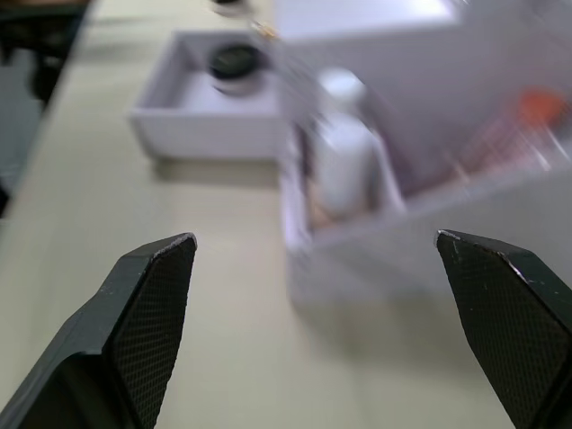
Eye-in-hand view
- Which sits in front relative to the camera, the surface at (540, 304) or the surface at (344, 93)? Use a full sentence.
- Comparing the surface at (540, 304) and the surface at (344, 93), the smaller distance from the camera belongs to the surface at (540, 304).
- what is distance of the surface at (157, 299) to the camera
Use a full sentence.
- From the lens, the surface at (157, 299) is about 0.073m away.
- Okay, the surface at (290, 296) versus the surface at (142, 264): which one's closer to the camera? Use a full sentence.
- Weighing the surface at (290, 296) against the surface at (142, 264) for camera distance, the nearer is the surface at (142, 264).
